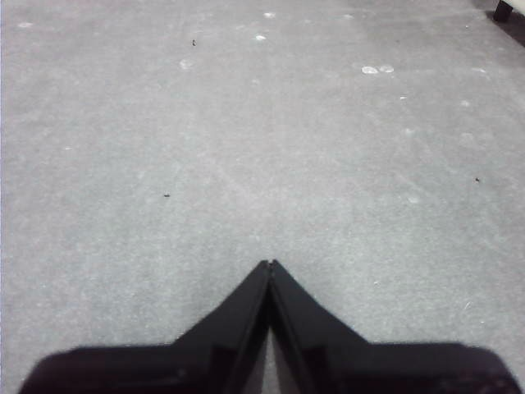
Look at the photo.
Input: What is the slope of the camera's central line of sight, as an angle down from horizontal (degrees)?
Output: about 46 degrees
